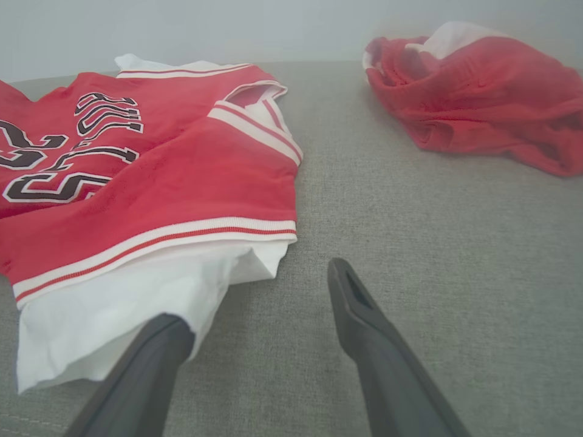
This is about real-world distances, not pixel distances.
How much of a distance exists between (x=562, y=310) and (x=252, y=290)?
156 mm

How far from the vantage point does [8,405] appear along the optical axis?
0.422ft

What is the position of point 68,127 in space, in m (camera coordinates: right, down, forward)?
(-0.210, -0.087, 0.268)

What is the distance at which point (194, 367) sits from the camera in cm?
13.8

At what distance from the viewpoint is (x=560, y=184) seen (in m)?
0.21

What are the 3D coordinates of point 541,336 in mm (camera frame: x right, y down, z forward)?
(119, 56, 146)

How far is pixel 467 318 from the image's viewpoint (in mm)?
151

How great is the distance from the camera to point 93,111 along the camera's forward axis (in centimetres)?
24.5

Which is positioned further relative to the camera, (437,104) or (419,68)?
(419,68)

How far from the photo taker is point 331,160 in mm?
227

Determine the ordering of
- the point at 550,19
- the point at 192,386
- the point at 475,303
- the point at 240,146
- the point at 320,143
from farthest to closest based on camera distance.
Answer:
the point at 550,19, the point at 320,143, the point at 240,146, the point at 475,303, the point at 192,386

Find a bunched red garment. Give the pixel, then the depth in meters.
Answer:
[494, 97], 0.204 meters

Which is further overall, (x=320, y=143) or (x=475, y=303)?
(x=320, y=143)

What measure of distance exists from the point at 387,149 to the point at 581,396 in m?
0.18

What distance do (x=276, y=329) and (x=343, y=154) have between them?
141 millimetres

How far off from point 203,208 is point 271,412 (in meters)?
0.11

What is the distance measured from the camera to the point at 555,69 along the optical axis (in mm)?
247

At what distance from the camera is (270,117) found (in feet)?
0.70
